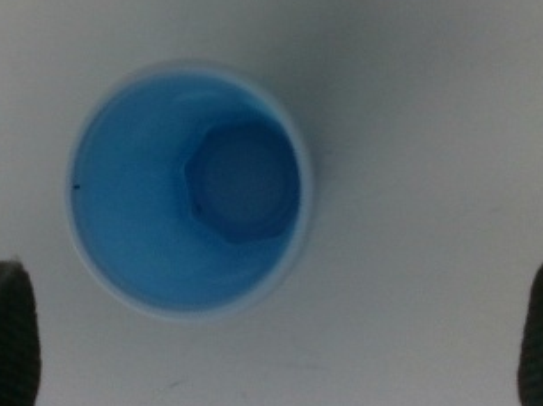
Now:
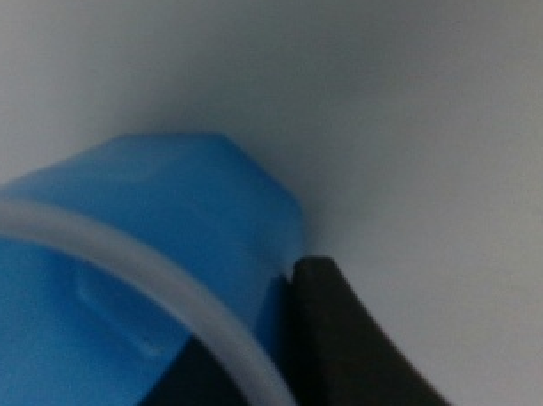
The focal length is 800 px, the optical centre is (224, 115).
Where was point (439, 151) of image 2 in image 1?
[369, 118]
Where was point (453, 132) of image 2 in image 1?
[376, 108]
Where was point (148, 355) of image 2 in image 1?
[208, 225]
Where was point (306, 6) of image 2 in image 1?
[304, 43]
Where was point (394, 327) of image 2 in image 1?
[344, 216]
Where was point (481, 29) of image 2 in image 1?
[390, 56]
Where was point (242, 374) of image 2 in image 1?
on the gripper
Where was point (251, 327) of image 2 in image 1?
on the gripper
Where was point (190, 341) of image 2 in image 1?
on the gripper
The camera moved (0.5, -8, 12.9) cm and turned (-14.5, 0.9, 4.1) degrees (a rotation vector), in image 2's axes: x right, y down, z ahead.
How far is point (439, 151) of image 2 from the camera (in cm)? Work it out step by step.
In image 1: (369, 118)
Lens distortion: small
With the camera's turn undone = (369, 118) rotated by (14.5, -0.9, -4.1) degrees = (353, -99)
Shift in y = -99 - 151 = -250 px
Pixels from centre = -99 - 115 = -214 px
Depth = (focal length × move down - pixels from centre × move ahead) / shift = (800 × (-8) - (-214) × 12.9) / (-250) = (-6400 - (-2760.6)) / (-250) = -3639.4 / (-250) = 14.6 cm
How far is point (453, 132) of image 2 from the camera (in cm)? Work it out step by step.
In image 1: (376, 108)
Lens distortion: small
With the camera's turn undone = (376, 108) rotated by (14.5, -0.9, -4.1) degrees = (360, -110)
Shift in y = -110 - 132 = -242 px
Pixels from centre = -110 - 115 = -225 px
Depth = (focal length × move down - pixels from centre × move ahead) / shift = (800 × (-8) - (-225) × 12.9) / (-242) = (-6400 - (-2902.5)) / (-242) = -3497.5 / (-242) = 14.5 cm
